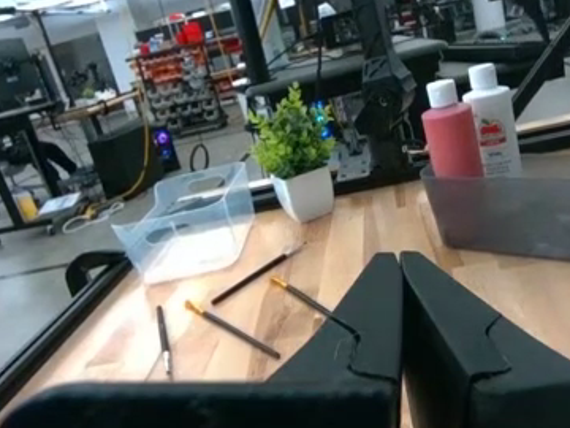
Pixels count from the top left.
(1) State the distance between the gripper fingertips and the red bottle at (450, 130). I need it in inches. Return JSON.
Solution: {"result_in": 16.1}
